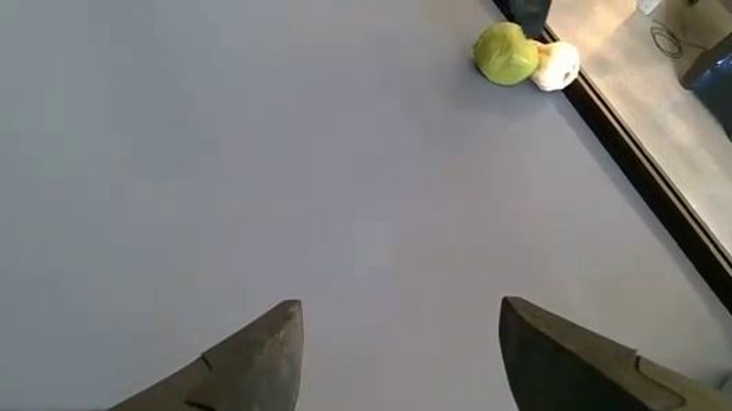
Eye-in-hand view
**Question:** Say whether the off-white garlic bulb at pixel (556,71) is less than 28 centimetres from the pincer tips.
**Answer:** no

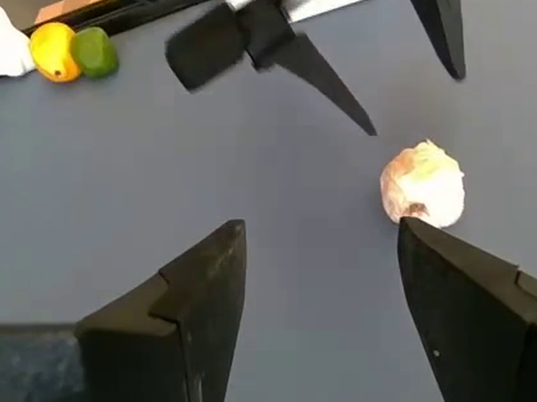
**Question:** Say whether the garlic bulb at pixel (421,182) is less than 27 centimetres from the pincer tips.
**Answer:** yes

